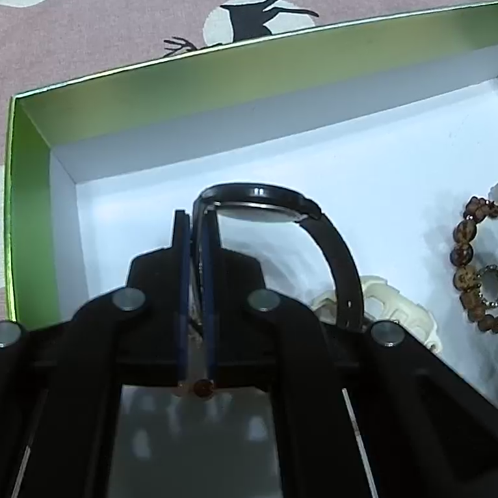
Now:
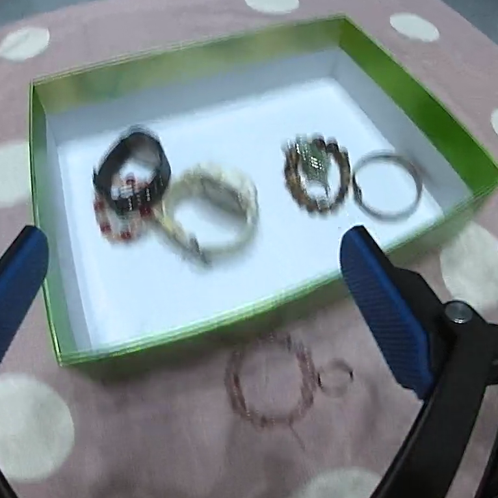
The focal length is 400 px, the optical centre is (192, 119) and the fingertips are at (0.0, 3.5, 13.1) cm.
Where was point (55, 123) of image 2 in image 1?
[69, 156]
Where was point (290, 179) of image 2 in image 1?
[462, 278]
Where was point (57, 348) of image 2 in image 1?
out of view
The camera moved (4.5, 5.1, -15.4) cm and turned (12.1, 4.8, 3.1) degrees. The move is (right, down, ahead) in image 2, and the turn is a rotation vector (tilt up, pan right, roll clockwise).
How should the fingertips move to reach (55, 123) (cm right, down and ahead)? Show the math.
In image 1: (69, 156)
Lens distortion: small
Without the rotation = (69, 156) rotated by (-12.1, -4.8, -3.1) degrees = (29, 255)
Parallax in y = 255 - 123 = 132 px
Pixels from centre = 255 - 119 = 136 px
Depth = (focal length × move down - pixels from centre × move ahead) / parallax = (400 × 5.1 - 136 × (-15.4)) / 132 = (2040 - (-2094.4)) / 132 = 4134.4 / 132 = 31.3 cm
Right of the camera ≈ -11.1 cm
Down from the camera ≈ 0.3 cm
From the fingertips = (right, down, depth) - fingertips = (-11.1, 0.3, 31.3) - (0.0, 3.5, 13.1) = (-11.1, -3.2, 18.2) cm
Between the fingers? no
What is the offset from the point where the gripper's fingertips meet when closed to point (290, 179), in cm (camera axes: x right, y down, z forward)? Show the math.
In image 1: (462, 278)
Lens distortion: too large to triangulate
Estimated depth ≈ 29.0 cm
Right of the camera ≈ 7.3 cm
Down from the camera ≈ 4.5 cm
From the fingertips = (right, down, depth) - fingertips = (7.3, 4.5, 29.0) - (0.0, 3.5, 13.1) = (7.3, 1.0, 15.9) cm
Between the fingers? no
